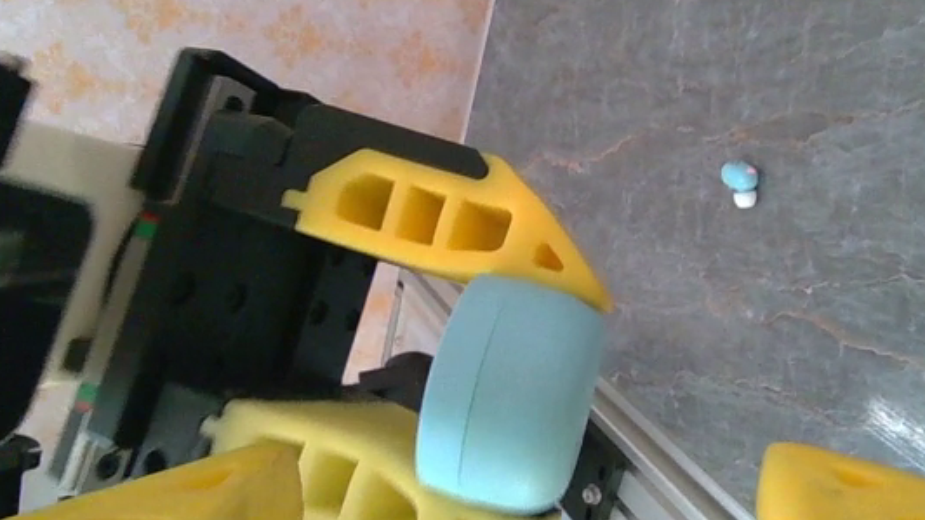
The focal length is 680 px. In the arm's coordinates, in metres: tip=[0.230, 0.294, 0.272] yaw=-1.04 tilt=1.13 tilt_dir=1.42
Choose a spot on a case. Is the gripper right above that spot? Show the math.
Case: at (512, 390)
Going straight down, the gripper lands: right of the image
Error right in the image ~ -0.013 m
Error up in the image ~ 0.010 m
Image right, in the arm's axes = (cos(yaw), sin(yaw)) = (cos(-1.04), sin(-1.04)) = (0.506, -0.862)
Image up, in the arm's axes = (-sin(yaw), cos(yaw)) = (0.862, 0.506)
Move = error right * image right + error up * image up = -0.013 * (0.506, -0.862) + 0.010 * (0.862, 0.506) = (0.002, 0.016) m
New position = tip + move = (0.230, 0.294) + (0.002, 0.016) = (0.232, 0.310) m
Distance to move = sqrt(0.002**2 + 0.016**2) = 0.016 m
Lined up (within 0.02 m)? 0.016 < 0.02, so yes
